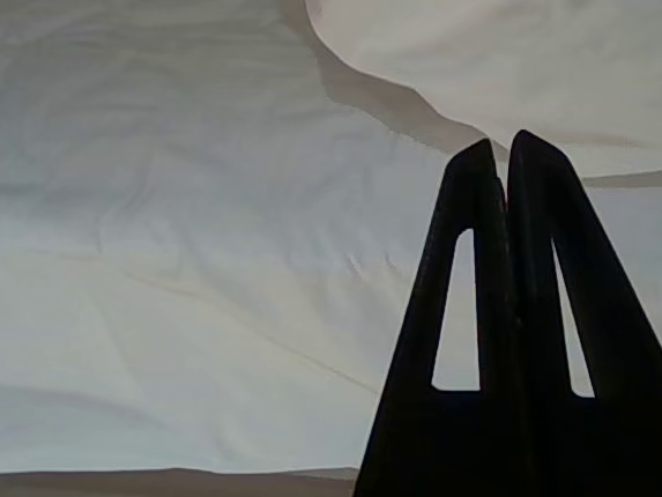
Question: Is the surface at column 13, row 377 farther from the camera than the surface at column 87, row 256, or is it the other way around?
Answer: surface at column 13, row 377

Question: Is the surface at column 626, row 21 farther from the camera than the surface at column 200, row 103, or is it the other way around?
Answer: surface at column 200, row 103

Question: Please verify whether the lens is less than 60 centimeters from the surface at column 357, row 207. (Y/N)
Answer: Y

Question: Is the surface at column 202, row 239 less than 40 centimeters away from where the picture was taken? (Y/N)
Answer: N

Question: From the camera, how far is the surface at column 201, row 204, in centimetres? Just the number.
Answer: 47.4

Question: In the actual world, the surface at column 87, row 256 is how far from the surface at column 202, row 239, in centimetres? Just the number.
Answer: 7.8

Question: Find the distance between the surface at column 200, row 103 and the surface at column 13, row 377. (in centimetres) Just the number.
Answer: 27.4

